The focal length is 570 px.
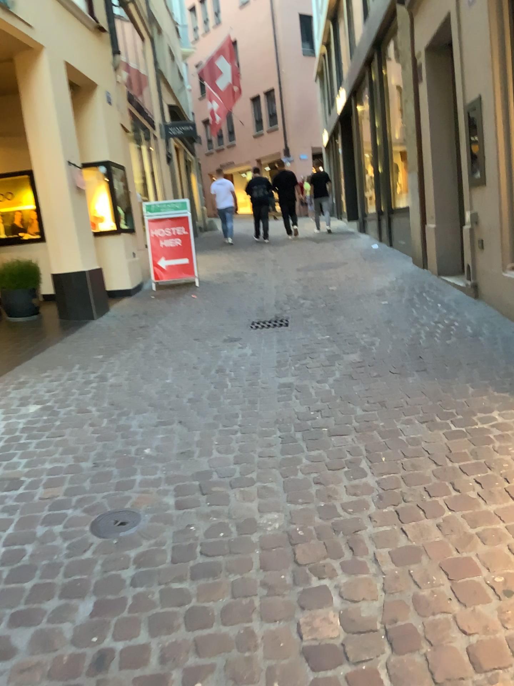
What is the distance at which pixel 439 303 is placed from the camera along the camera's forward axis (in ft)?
16.3

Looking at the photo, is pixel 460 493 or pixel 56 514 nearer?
pixel 460 493

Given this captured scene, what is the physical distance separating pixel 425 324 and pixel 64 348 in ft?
9.80

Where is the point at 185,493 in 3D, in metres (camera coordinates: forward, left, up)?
(2.35, 0.29, -0.65)

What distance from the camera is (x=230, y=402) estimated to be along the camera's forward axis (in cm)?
333

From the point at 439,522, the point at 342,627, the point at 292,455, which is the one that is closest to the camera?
the point at 342,627

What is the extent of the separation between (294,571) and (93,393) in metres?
2.23

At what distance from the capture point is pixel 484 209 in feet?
14.4

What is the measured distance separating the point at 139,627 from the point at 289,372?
2.24 metres

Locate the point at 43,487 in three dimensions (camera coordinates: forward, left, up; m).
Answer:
(2.49, 0.93, -0.67)

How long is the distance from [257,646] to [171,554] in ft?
1.69

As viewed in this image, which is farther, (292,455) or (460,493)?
(292,455)

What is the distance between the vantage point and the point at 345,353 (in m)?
3.93

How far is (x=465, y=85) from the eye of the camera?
4348 mm

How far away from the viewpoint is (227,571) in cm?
184

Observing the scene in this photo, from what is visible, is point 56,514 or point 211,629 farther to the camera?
point 56,514

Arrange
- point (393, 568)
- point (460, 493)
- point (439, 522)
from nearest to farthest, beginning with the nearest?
point (393, 568) → point (439, 522) → point (460, 493)

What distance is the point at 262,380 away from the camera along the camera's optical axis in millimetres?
3633

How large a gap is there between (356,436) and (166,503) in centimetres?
94

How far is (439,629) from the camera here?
1.50 m

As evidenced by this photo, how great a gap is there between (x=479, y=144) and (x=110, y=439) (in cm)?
342

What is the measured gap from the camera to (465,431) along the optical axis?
2518 mm

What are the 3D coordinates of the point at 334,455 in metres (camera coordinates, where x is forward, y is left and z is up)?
(2.53, -0.35, -0.53)
